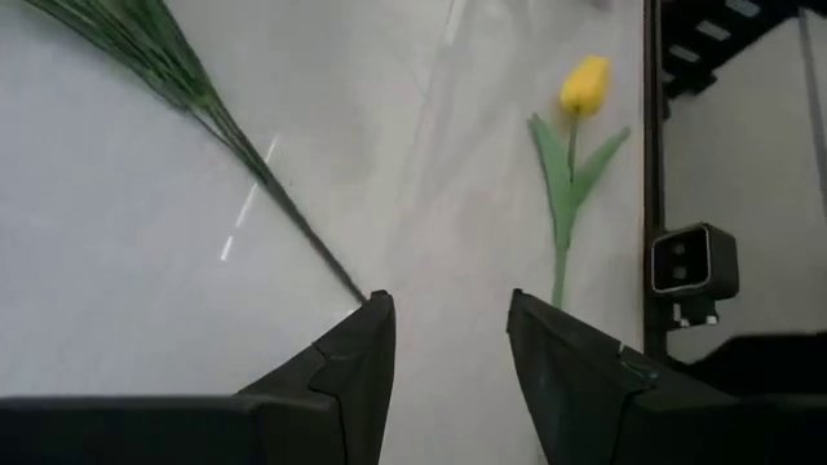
[request] How about the yellow tulip, does it exceed 2 cm across? True or false?
[reply] true
[request] Need the yellow tulip's length.
[reply] 5 cm
[request] depth from camera for the yellow tulip
[reply] 32 cm
